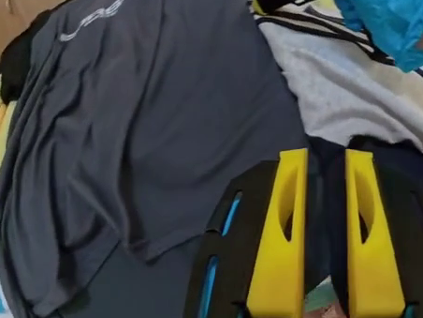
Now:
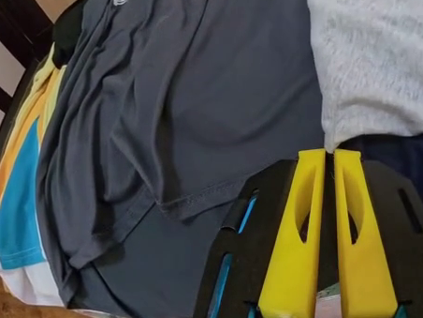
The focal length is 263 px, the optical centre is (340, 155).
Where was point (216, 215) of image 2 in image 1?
[180, 253]
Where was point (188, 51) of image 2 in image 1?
[143, 95]
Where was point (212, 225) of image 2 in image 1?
[177, 265]
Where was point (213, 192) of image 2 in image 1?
[176, 232]
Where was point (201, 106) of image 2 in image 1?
[159, 149]
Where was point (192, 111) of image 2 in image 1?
[150, 154]
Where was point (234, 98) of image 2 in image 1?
[189, 141]
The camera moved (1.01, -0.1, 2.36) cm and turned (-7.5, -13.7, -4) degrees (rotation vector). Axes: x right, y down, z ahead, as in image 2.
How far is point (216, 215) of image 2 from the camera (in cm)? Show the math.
Same point in image 1: (180, 253)
Lens distortion: too large to triangulate
Estimated depth ~ 17.4 cm
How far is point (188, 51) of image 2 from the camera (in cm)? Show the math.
Same point in image 1: (143, 95)
Lens distortion: too large to triangulate
Estimated depth ~ 19.0 cm
